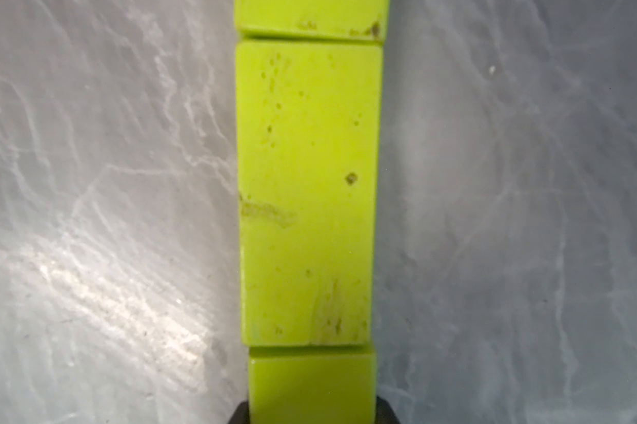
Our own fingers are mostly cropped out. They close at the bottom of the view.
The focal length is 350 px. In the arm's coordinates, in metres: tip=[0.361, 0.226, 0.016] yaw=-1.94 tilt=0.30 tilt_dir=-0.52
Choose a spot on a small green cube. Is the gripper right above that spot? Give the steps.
Small green cube: pixel (311, 384)
Going straight down, the gripper lands at: (316, 419)
Offset right in the picture ≈ -0.001 m
Offset up in the picture ≈ 0.018 m
Picture right, in the arm's axes = (cos(yaw), sin(yaw)) = (cos(-1.94), sin(-1.94)) = (-0.361, -0.933)
Picture up, in the arm's axes = (-sin(yaw), cos(yaw)) = (0.933, -0.361)
Move = offset right × picture right + offset up × picture up = -0.001 × (-0.361, -0.933) + 0.018 × (0.933, -0.361) = (0.017, -0.006) m
New position = tip + move = (0.361, 0.226) + (0.017, -0.006) = (0.378, 0.220) m
Length of the move = √(0.017² + (-0.006)²) = 0.018 m
Lined up (within 0.02 m)? 0.018 < 0.02, so yes
